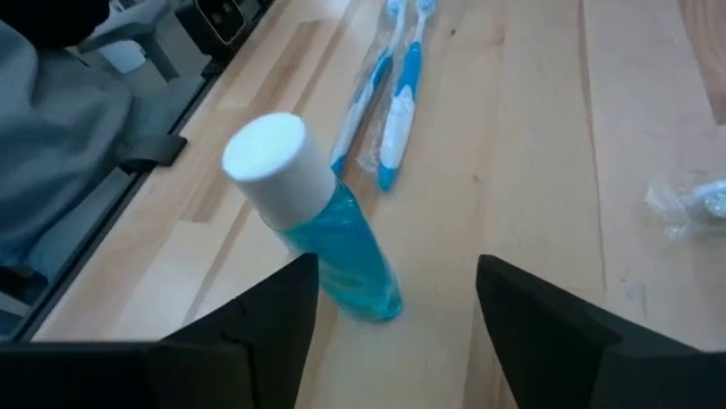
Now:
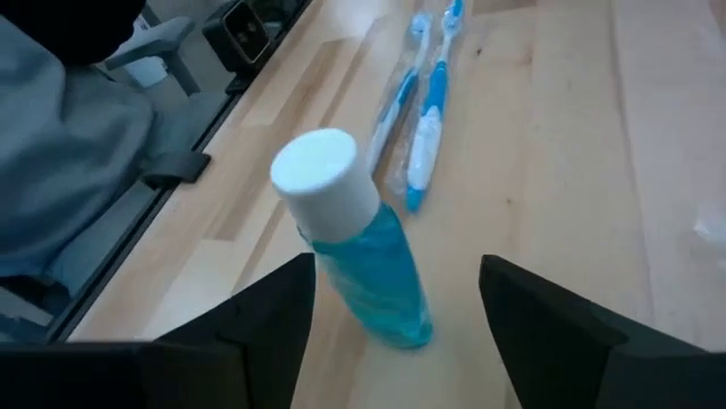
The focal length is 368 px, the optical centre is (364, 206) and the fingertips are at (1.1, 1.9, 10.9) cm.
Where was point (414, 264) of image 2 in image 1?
[376, 242]
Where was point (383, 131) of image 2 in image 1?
[358, 111]
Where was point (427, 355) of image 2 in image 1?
[395, 326]
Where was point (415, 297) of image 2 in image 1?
[380, 273]
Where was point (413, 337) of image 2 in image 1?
[381, 311]
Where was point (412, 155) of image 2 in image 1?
[384, 134]
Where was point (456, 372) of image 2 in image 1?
[423, 341]
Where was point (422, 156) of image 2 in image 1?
[394, 135]
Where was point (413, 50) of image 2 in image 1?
[388, 31]
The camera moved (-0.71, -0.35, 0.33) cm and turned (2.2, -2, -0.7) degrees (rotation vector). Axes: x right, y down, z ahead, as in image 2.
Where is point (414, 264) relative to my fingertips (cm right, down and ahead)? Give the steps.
Match in image 1: (376, 242)
Lens distortion: small
Without the rotation = (376, 242) rotated by (-2.2, 2, 0.7) degrees = (388, 257)
Shift in x = 388 − 414 = -26 px
Pixels from centre = 388 − 364 = 24 px
Depth = (focal length × move right − pixels from centre × move ahead) ÷ shift = (368 × (-0.71) − 24 × 0.33) ÷ (-26) = (-261.28 − 7.92) ÷ (-26) = -269.2 ÷ (-26) = 10.4 cm
Right of the camera = (x − centre x) × depth ÷ focal length = (414 − 364) × 10.4 ÷ 368 = 1.4 cm
Down from the camera = (y − centre y) × depth ÷ focal length = (264 − 206) × 10.4 ÷ 368 = 1.6 cm
From the fingertips = (right, down, depth) − fingertips = (1.4, 1.6, 10.4) − (1.1, 1.9, 10.9) = (0.3, -0.3, -0.5) cm
Between the fingers? yes
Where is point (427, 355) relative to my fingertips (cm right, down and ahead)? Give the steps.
Match in image 1: (395, 326)
Lens distortion: small
Without the rotation = (395, 326) rotated by (-2.2, 2, 0.7) degrees = (407, 343)
Shift in x = 407 − 427 = -20 px
Pixels from centre = 407 − 364 = 43 px
Depth = (focal length × move right − pixels from centre × move ahead) ÷ shift = (368 × (-0.71) − 43 × 0.33) ÷ (-20) = (-261.28 − 14.19) ÷ (-20) = -275.47 ÷ (-20) = 13.8 cm
Right of the camera = (x − centre x) × depth ÷ focal length = (427 − 364) × 13.8 ÷ 368 = 2.4 cm
Down from the camera = (y − centre y) × depth ÷ focal length = (355 − 206) × 13.8 ÷ 368 = 5.6 cm
From the fingertips = (right, down, depth) − fingertips = (2.4, 5.6, 13.8) − (1.1, 1.9, 10.9) = (1.3, 3.7, 2.9) cm
Between the fingers? no
